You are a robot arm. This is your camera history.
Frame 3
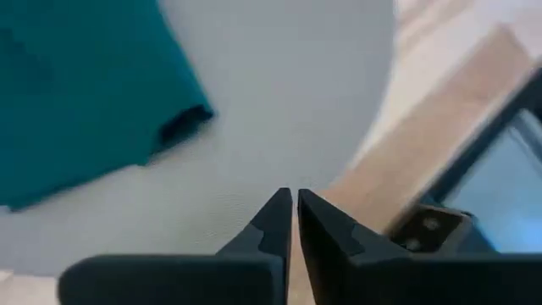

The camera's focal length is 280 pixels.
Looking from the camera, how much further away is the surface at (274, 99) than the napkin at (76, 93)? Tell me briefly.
About 3.5cm.
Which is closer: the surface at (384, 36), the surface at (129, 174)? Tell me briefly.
The surface at (129, 174).
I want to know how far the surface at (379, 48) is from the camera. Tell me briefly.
Close to 20.9cm.
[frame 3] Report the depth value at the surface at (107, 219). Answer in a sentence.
Its depth is about 15.7cm.
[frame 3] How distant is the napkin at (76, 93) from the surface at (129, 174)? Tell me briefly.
approx 5.3cm
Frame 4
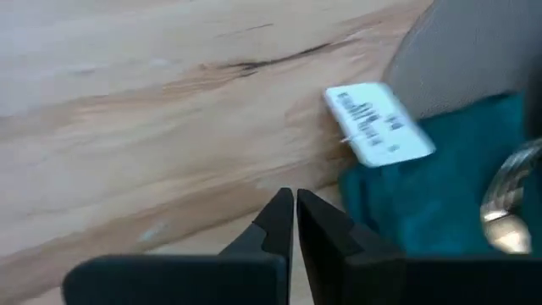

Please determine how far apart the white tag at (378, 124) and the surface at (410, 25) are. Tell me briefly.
About 7.1cm apart.
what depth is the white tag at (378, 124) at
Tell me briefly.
Approximately 13.2cm.
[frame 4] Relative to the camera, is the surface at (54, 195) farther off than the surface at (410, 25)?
No.
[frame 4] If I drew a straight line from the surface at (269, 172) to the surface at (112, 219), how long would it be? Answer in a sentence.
The distance is about 7.2cm.
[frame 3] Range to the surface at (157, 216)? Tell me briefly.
Close to 16.3cm.
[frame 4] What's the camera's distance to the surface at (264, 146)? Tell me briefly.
13.3cm from the camera.
